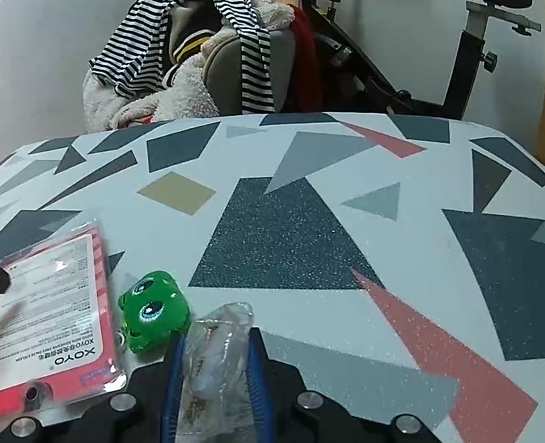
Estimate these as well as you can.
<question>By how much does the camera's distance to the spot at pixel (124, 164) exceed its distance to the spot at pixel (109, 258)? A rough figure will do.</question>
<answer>About 6 inches</answer>
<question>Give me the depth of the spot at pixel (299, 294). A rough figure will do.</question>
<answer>About 7 inches</answer>
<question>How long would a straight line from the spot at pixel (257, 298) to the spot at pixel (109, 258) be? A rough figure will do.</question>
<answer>About 5 inches</answer>
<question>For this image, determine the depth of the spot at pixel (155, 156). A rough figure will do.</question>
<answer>About 15 inches</answer>
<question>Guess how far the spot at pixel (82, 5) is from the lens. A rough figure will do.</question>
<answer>About 31 inches</answer>
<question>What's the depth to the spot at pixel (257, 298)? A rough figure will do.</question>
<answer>About 7 inches</answer>
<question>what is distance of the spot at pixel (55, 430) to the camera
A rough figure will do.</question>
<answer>About 2 inches</answer>
